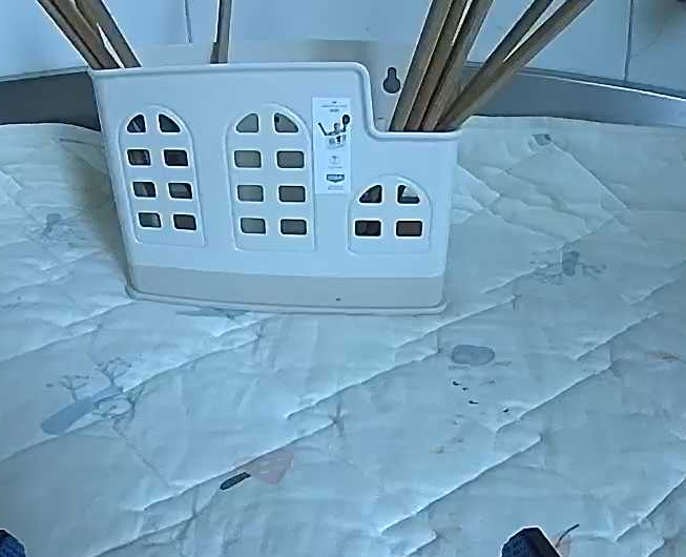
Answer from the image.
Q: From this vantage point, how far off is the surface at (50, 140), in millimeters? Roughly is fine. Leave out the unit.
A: 484
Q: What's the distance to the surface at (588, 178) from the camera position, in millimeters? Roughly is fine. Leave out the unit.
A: 446
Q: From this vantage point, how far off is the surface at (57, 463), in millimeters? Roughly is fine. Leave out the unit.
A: 260
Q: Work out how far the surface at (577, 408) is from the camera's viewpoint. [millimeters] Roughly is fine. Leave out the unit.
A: 298
